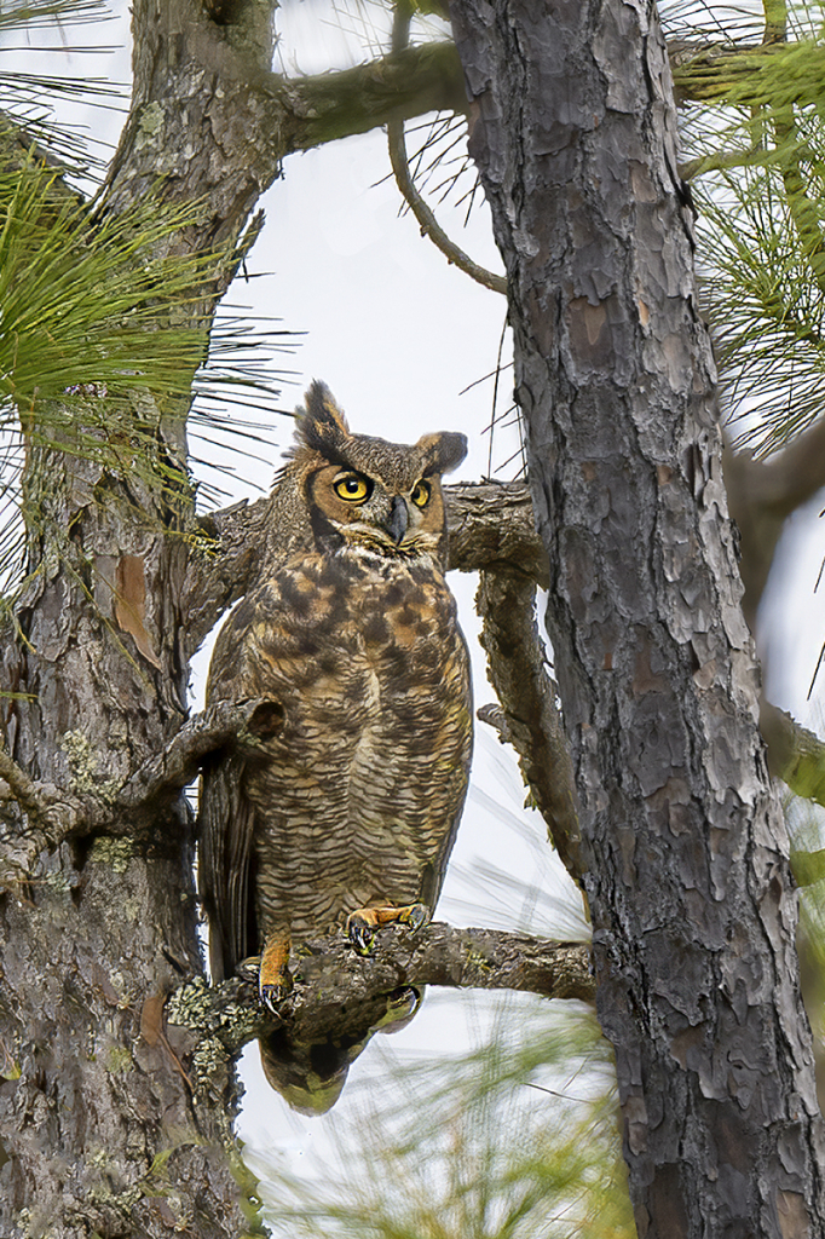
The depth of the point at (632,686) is 38.5 inches.
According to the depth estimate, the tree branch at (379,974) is 46.3 inches from the camera.
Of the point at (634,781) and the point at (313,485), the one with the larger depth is the point at (313,485).
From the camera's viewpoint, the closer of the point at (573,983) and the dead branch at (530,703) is the point at (573,983).
